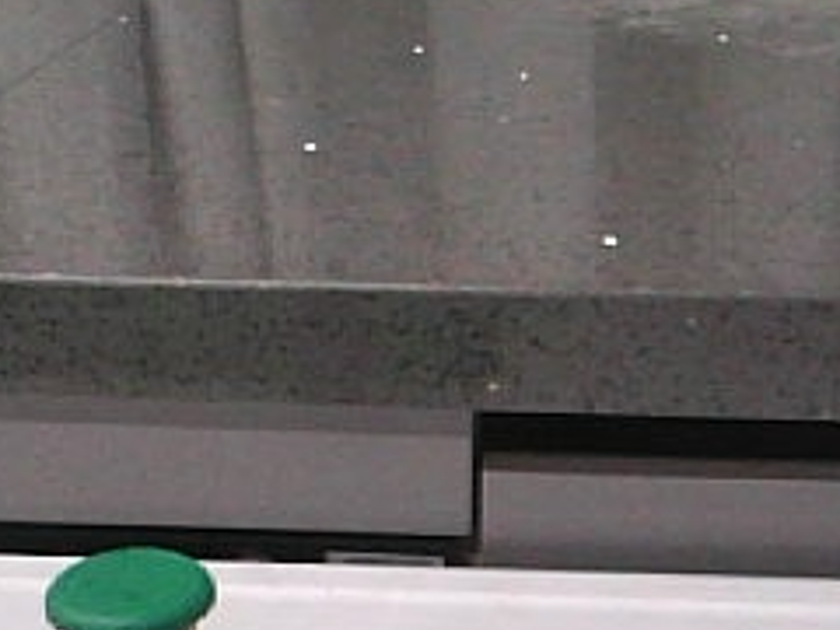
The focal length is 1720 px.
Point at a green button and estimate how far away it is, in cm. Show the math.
Location: (134, 596)
Endpoints: (47, 598), (211, 598)
Size in the image = 211 - 47 = 164 px
Real size: about 3.6 cm
Distance from the camera = focal length * real size / size in the image = 1720 * 3.6 / 164 = 37.8 cm
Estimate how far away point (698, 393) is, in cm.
51.5
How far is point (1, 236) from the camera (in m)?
0.560
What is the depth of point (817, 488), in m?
0.544
